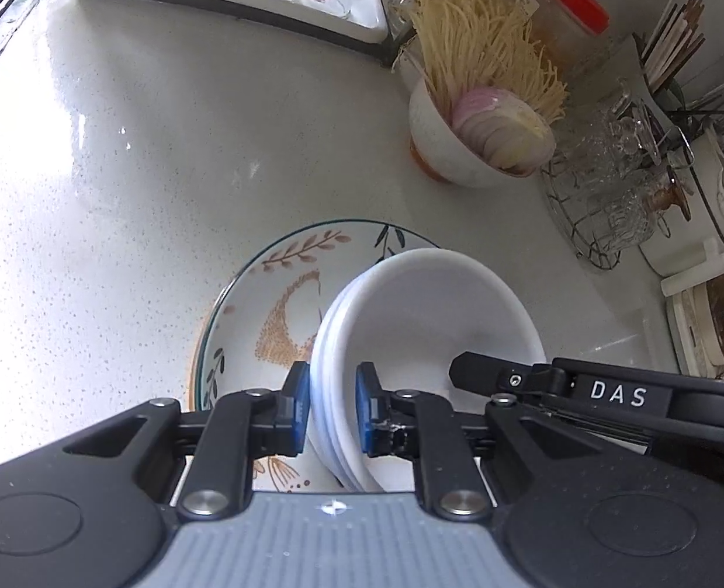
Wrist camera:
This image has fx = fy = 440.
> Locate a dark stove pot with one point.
This photo doesn't show any dark stove pot.
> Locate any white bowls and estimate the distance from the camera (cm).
x=430, y=313, 20.3 centimeters
